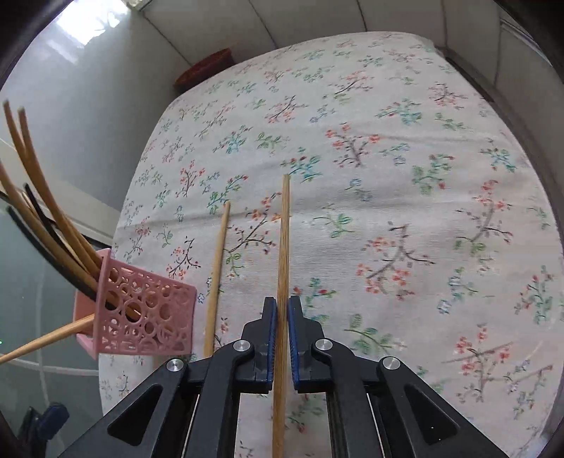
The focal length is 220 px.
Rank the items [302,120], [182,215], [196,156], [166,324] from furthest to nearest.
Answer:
1. [196,156]
2. [182,215]
3. [302,120]
4. [166,324]

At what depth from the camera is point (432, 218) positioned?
0.131 m

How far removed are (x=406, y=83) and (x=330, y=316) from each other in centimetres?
27.3

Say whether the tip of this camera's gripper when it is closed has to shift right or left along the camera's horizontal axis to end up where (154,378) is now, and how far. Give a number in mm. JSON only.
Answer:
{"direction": "left", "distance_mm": 46}

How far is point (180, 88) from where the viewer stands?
1.925ft

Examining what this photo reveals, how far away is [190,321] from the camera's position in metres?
0.182

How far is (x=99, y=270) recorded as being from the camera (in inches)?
4.18

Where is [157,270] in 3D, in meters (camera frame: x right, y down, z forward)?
(-0.150, 0.026, 0.229)

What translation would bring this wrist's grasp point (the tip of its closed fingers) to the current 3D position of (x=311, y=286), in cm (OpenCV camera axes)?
(1.9, -0.9, 2.5)

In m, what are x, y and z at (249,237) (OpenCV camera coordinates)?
(-0.029, -0.009, 0.188)

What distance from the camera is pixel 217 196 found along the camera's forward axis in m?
0.221

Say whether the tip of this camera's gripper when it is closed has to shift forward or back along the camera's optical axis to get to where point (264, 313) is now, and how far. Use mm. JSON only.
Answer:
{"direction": "back", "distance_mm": 24}

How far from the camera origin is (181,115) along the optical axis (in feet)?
1.118

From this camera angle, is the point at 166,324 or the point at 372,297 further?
the point at 166,324

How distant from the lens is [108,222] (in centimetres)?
33.7

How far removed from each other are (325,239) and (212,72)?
754 mm

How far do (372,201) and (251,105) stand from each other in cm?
22.3

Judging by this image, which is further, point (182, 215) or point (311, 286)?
point (182, 215)

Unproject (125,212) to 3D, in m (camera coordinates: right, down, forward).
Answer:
(-0.282, -0.063, 0.310)

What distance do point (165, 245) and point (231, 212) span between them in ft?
0.331

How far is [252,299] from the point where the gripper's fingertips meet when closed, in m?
0.047

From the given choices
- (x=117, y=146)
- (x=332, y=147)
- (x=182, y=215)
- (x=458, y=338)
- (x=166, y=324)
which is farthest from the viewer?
(x=117, y=146)

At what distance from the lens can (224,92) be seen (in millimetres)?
304

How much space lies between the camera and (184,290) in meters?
0.181

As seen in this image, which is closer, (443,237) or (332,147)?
(443,237)

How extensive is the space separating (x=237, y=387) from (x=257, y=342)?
2.2 centimetres

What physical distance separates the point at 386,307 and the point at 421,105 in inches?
8.20
